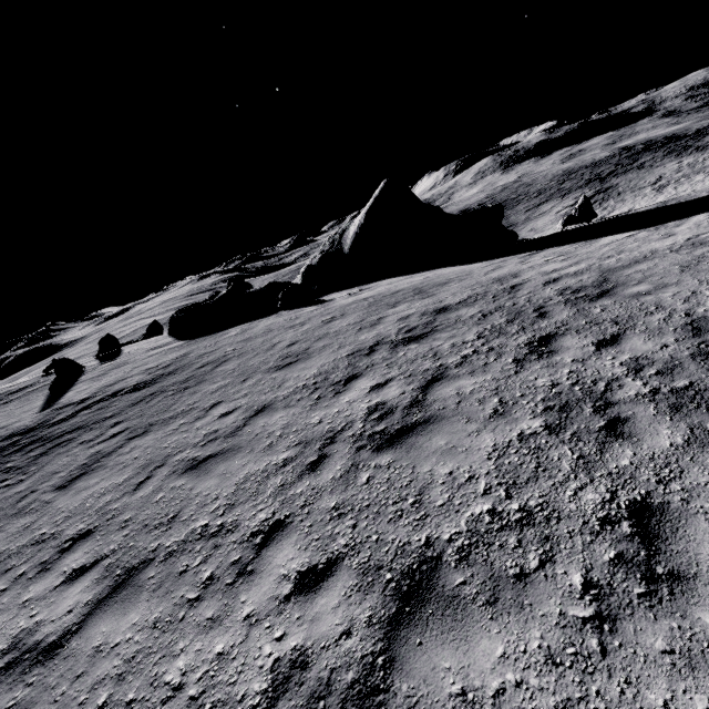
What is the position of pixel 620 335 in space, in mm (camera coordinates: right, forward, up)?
(4536, 6035, 330)

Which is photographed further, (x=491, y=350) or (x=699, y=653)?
(x=491, y=350)

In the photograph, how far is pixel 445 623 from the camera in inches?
120

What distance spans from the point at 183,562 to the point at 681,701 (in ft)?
16.8

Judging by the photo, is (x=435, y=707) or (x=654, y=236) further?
(x=654, y=236)

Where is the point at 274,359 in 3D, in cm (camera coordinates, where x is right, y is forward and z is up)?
(-264, 1166, -16)

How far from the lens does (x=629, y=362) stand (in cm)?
527

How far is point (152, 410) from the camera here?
1126cm

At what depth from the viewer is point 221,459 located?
6980 millimetres

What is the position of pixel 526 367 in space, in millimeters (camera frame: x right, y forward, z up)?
(2990, 6152, -221)

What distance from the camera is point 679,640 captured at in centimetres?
244

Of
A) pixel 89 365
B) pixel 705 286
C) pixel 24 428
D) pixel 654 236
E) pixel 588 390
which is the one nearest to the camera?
pixel 588 390

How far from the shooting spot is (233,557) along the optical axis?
180 inches

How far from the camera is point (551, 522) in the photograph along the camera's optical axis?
351cm

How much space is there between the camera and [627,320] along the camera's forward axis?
6.39 m

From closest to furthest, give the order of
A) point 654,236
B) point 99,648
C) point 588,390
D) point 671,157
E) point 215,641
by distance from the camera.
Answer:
point 215,641
point 99,648
point 588,390
point 654,236
point 671,157

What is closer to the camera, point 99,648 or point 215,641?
point 215,641

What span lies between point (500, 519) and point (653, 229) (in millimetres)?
12937

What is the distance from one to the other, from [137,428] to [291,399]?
17.3 ft

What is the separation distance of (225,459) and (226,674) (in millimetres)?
3952

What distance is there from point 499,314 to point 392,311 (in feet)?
13.6

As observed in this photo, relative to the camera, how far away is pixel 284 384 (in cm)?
934

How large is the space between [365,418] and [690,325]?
5.44 m
